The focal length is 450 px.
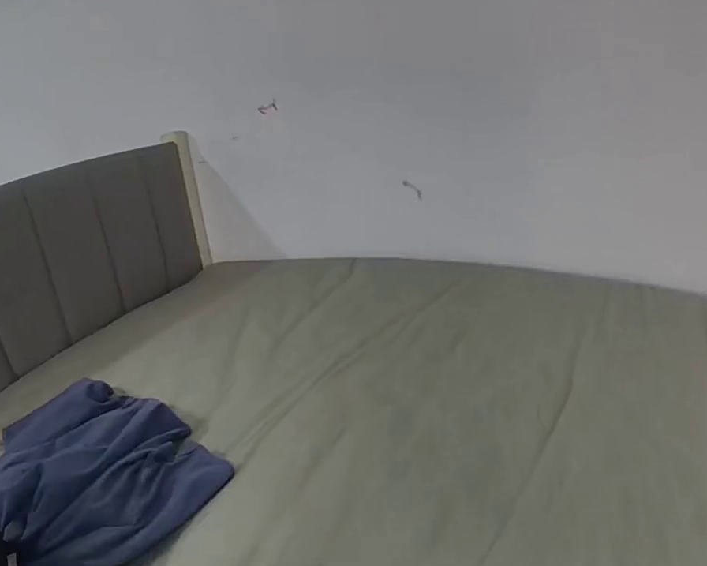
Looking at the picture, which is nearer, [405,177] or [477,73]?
[477,73]

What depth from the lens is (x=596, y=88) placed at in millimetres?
809

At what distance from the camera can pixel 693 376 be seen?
1.646 feet

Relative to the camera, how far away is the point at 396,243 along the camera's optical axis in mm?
1070

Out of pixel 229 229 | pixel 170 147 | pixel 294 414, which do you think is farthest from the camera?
pixel 229 229

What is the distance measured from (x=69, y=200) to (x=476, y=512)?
91.3 cm

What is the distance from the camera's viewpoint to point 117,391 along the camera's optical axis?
22.35 inches

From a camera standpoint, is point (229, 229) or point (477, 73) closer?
point (477, 73)

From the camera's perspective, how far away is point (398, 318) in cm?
71.6

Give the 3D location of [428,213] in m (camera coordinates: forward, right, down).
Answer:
(1.022, 0.170, -0.162)

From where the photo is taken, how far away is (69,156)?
1.33 metres

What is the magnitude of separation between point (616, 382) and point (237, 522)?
1.552 feet

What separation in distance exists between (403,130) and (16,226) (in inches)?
31.78

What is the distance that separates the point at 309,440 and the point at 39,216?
0.71 metres

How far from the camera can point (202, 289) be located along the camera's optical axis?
3.253 ft

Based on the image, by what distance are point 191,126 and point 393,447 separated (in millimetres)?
1060

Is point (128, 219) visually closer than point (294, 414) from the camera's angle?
No

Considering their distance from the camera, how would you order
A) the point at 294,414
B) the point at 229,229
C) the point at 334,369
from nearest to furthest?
the point at 294,414 < the point at 334,369 < the point at 229,229

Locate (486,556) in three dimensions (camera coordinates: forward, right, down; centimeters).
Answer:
(28.3, 10.6, 19.7)

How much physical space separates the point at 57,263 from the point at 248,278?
0.43 m

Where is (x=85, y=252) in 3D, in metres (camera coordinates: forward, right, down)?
(0.843, -0.553, -0.094)

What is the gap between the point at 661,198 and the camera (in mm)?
821

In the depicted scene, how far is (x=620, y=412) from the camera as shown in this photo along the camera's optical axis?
0.44 meters
